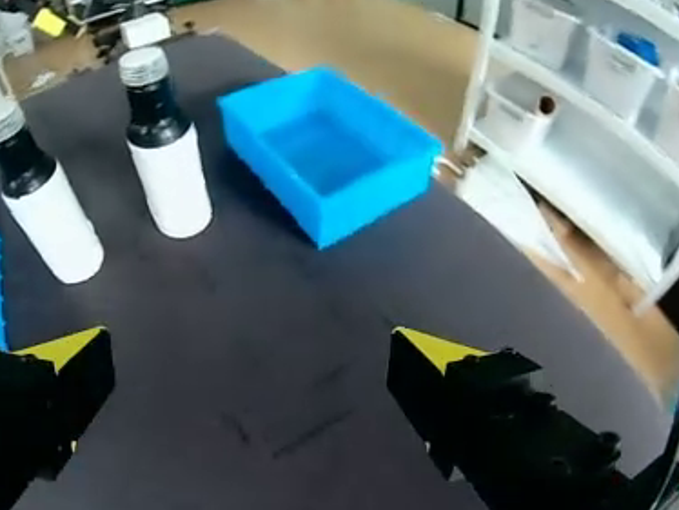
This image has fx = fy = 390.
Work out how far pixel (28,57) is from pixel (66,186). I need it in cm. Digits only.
369.4
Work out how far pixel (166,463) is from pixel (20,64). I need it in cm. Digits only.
377.1
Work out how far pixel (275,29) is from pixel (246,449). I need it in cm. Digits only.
297.4
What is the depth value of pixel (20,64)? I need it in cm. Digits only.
221.1
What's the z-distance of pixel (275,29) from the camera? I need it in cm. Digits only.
254.8
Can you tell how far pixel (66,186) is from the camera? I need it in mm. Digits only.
269
